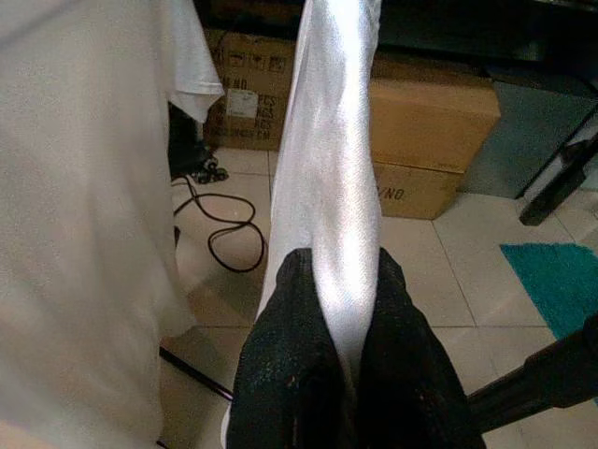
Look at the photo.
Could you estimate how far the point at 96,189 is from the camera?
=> Roughly 32.4 cm
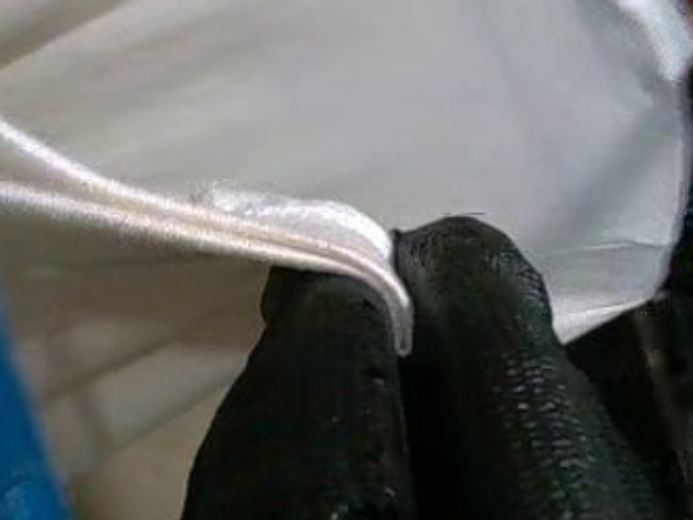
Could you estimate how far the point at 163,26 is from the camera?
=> Roughly 53.9 cm
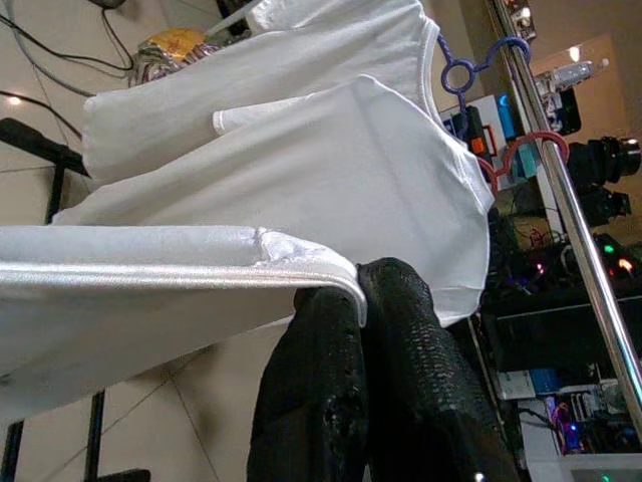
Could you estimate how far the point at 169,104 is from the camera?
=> Roughly 59.9 cm
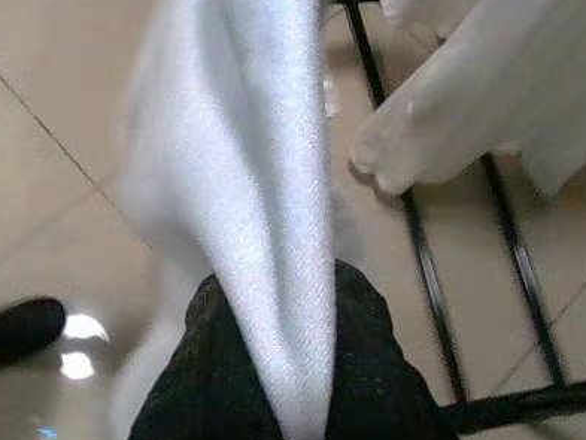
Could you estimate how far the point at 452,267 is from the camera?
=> Roughly 85.2 cm
